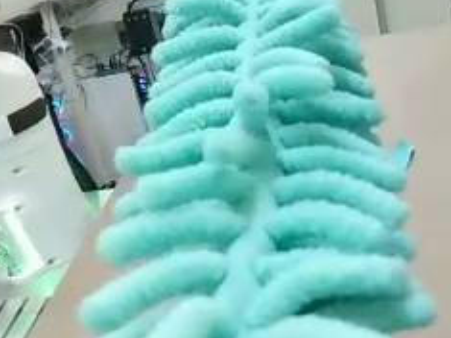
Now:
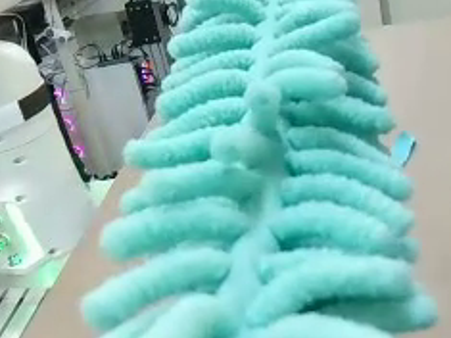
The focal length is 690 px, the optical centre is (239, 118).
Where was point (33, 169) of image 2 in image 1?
[32, 179]
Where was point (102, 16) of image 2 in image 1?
[100, 26]
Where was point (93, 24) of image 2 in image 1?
[90, 33]
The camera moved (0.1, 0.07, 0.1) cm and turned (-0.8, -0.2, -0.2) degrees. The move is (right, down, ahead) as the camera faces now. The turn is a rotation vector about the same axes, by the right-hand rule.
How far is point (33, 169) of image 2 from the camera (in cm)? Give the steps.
Match in image 1: (32, 179)
Lens distortion: too large to triangulate
Depth by eye ≈ 76.2 cm
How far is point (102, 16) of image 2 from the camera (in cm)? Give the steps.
Match in image 1: (100, 26)
Lens distortion: small
Corrected for the turn = (100, 26) rotated by (0.8, 0.2, 0.2) degrees = (103, 16)
Shift in x = 103 − 102 = 1 px, too small to triangulate
Depth by eye ≈ 244.5 cm
